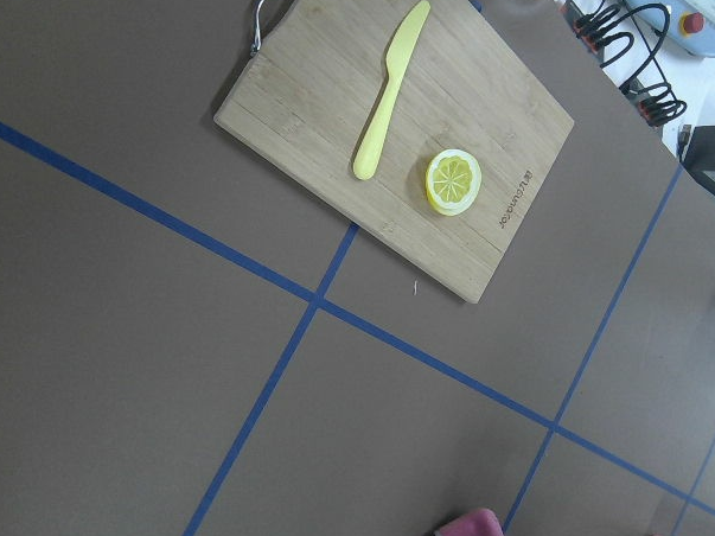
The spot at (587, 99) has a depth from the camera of 65 cm.
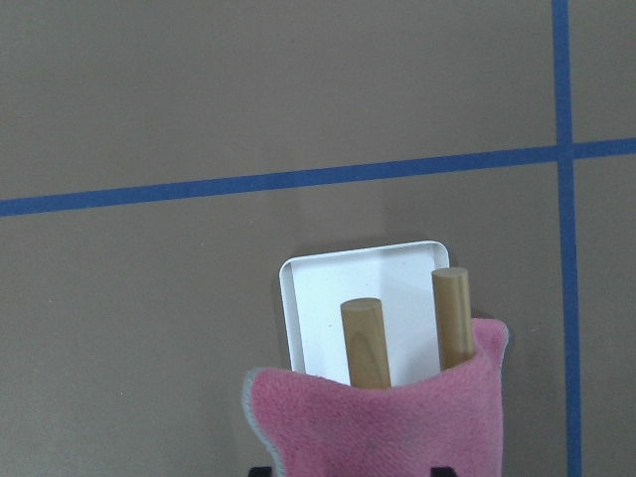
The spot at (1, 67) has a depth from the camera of 27 cm.
